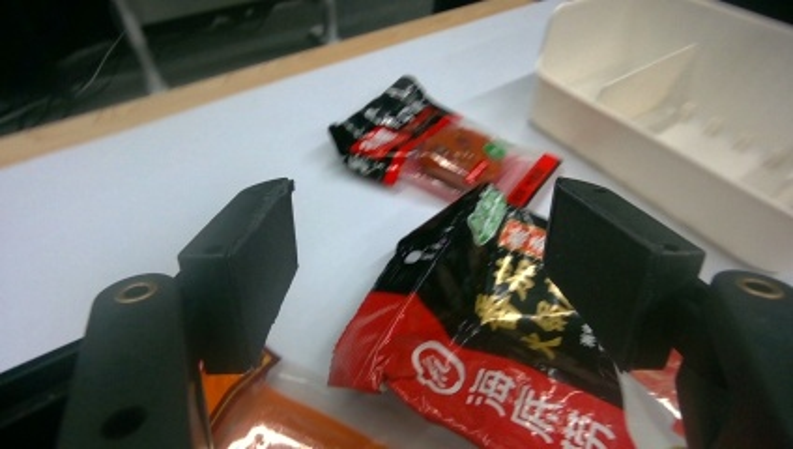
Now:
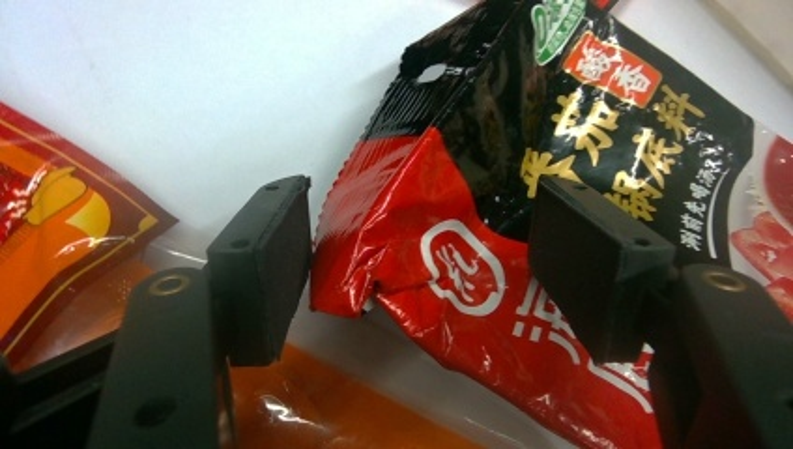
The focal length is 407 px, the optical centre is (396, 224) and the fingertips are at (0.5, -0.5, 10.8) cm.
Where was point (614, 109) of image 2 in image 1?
[532, 263]
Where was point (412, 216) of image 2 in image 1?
[406, 341]
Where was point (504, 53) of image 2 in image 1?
[453, 244]
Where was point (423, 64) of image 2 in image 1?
[408, 251]
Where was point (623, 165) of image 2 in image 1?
[542, 297]
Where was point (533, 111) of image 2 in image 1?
[479, 273]
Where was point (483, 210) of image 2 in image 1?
[451, 334]
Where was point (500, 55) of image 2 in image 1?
[451, 245]
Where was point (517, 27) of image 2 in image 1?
[461, 228]
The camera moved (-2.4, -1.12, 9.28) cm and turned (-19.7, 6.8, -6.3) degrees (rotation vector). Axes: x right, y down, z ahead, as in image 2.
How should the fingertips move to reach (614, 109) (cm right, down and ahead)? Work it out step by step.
Match in image 1: (532, 263)
Lens distortion: small
With the camera's turn undone = (532, 263) rotated by (19.7, -6.8, 6.3) degrees = (485, 134)
Disparity in x = 485 − 614 = -129 px
Pixels from centre = 485 − 396 = 89 px
Depth = (focal length × move right − pixels from centre × move ahead) / disparity = (407 × (-2.4) − 89 × 9.28) / (-129) = (-976.8 − 825.92) / (-129) = -1802.72 / (-129) = 14.0 cm
Right of the camera = (x − centre x) × depth / focal length = (614 − 396) × 14.0 / 407 = 7.5 cm
Down from the camera = (y − centre y) × depth / focal length = (109 − 224) × 14.0 / 407 = -4.0 cm
From the fingertips = (right, down, depth) − fingertips = (7.5, -4.0, 14.0) − (0.5, -0.5, 10.8) = (7.0, -3.5, 3.2) cm
Between the fingers? no
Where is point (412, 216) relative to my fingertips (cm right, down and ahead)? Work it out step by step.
Match in image 1: (406, 341)
Lens distortion: small
With the camera's turn undone = (406, 341) rotated by (19.7, -6.8, 6.3) degrees = (353, 196)
Disparity in x = 353 − 412 = -59 px
Pixels from centre = 353 − 396 = -43 px
Depth = (focal length × move right − pixels from centre × move ahead) / disparity = (407 × (-2.4) − (-43) × 9.28) / (-59) = (-976.8 − (-399.04)) / (-59) = -577.76 / (-59) = 9.8 cm
Right of the camera = (x − centre x) × depth / focal length = (412 − 396) × 9.8 / 407 = 0.4 cm
Down from the camera = (y − centre y) × depth / focal length = (216 − 224) × 9.8 / 407 = -0.2 cm
From the fingertips = (right, down, depth) − fingertips = (0.4, -0.2, 9.8) − (0.5, -0.5, 10.8) = (-0.1, 0.3, -1.0) cm
Between the fingers? yes
